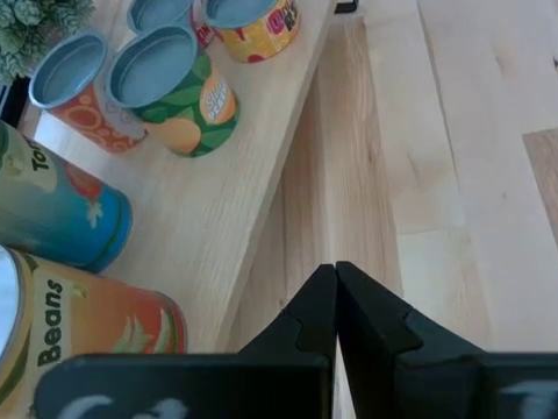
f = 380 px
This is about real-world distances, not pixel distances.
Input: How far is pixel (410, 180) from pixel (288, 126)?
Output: 3.5 inches
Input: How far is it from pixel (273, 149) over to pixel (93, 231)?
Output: 4.8 inches
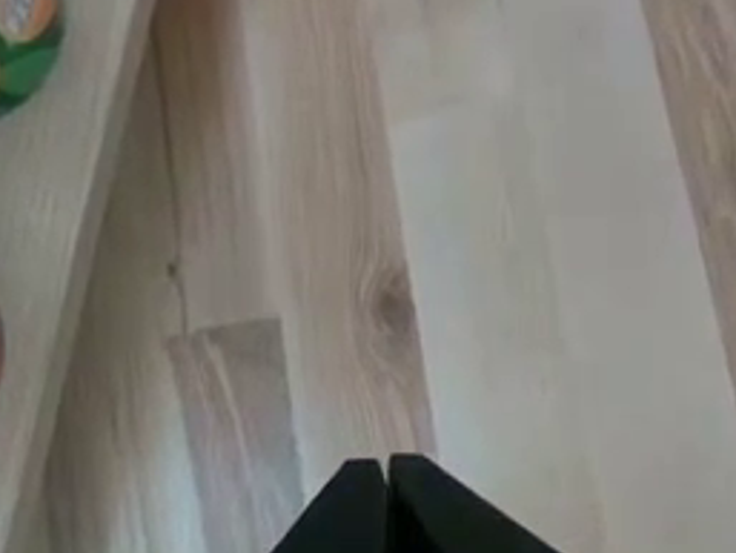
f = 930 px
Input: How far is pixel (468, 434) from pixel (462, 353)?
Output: 1.0 inches
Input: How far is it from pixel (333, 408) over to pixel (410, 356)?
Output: 1.1 inches
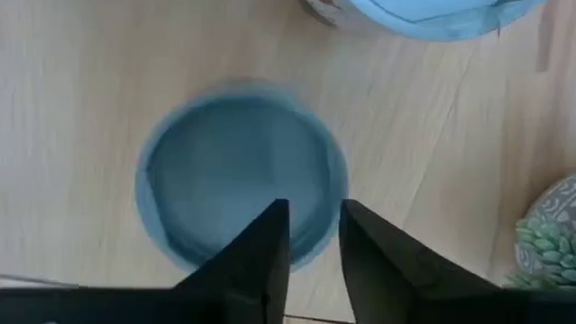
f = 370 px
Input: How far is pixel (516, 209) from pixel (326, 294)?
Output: 5.3 inches
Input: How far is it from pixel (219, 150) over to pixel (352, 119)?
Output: 2.1 inches
